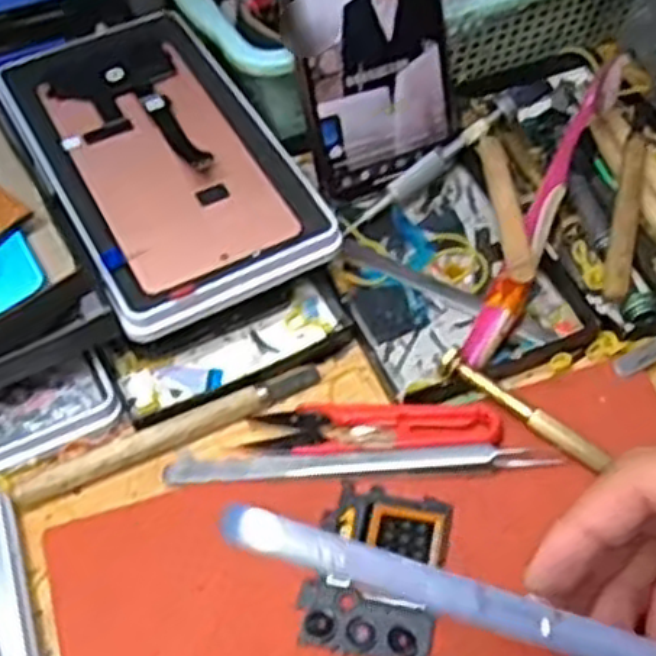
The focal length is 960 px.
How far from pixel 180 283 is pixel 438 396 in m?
0.115

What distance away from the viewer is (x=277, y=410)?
0.407m

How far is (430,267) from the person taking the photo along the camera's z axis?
0.449m

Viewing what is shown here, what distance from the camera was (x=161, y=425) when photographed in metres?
0.394

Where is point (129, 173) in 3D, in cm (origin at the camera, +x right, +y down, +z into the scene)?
(-8.9, -7.0, 43.0)

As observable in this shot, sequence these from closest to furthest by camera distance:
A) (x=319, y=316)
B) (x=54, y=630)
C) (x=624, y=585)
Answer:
(x=624, y=585) → (x=54, y=630) → (x=319, y=316)

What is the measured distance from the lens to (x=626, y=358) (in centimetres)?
40.8

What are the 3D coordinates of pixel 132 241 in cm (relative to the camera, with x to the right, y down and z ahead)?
(-8.3, -3.7, 40.7)

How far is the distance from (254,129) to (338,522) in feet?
0.612

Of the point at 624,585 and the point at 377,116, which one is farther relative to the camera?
the point at 377,116

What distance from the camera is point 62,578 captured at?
0.361 meters

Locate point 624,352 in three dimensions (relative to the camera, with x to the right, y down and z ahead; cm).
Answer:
(12.9, 1.1, 41.3)

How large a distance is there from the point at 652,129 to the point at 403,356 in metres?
0.190

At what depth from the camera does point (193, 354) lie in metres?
0.427

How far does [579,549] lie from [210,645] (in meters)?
0.144

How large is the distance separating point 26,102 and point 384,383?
220 mm

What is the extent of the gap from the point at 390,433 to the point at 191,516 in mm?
84

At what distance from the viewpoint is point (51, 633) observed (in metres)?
0.355

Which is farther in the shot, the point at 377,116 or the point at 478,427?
the point at 377,116

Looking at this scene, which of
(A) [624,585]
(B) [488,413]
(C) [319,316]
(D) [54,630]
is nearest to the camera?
(A) [624,585]

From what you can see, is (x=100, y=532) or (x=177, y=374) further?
(x=177, y=374)

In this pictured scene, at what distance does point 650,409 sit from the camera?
15.68 inches

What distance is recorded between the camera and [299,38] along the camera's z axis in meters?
0.423
